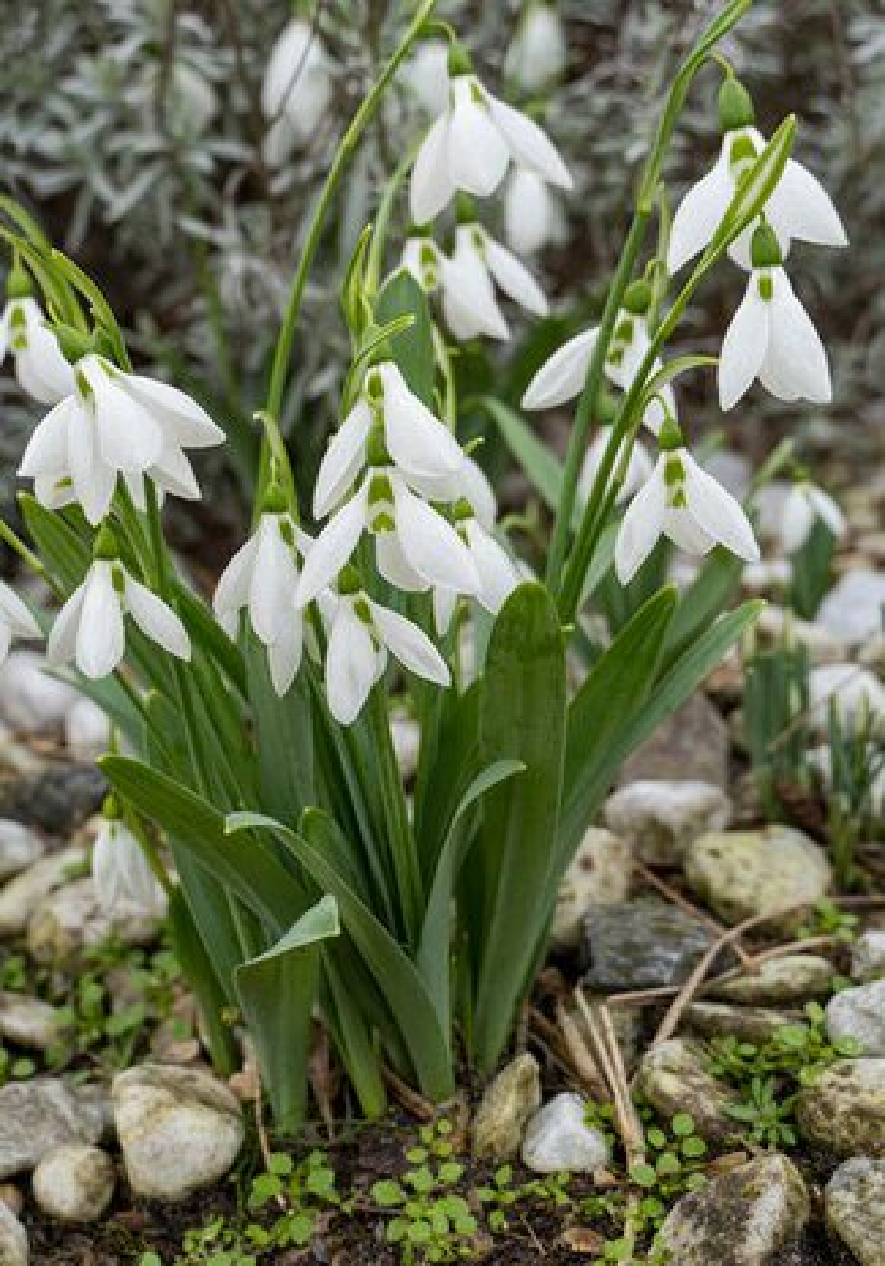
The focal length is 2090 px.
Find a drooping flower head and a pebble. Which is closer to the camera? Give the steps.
Drooping flower head: at (115, 436), depth: about 40.0 cm
Pebble: at (758, 872), depth: about 59.1 cm
Depths: 40.0 < 59.1
Closer: drooping flower head
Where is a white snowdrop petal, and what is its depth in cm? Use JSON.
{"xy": [744, 347], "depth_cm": 41.4}
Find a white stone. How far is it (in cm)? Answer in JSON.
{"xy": [175, 1128], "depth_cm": 50.2}
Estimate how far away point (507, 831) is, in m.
0.49
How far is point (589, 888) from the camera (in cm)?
59.2
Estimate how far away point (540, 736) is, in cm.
46.6
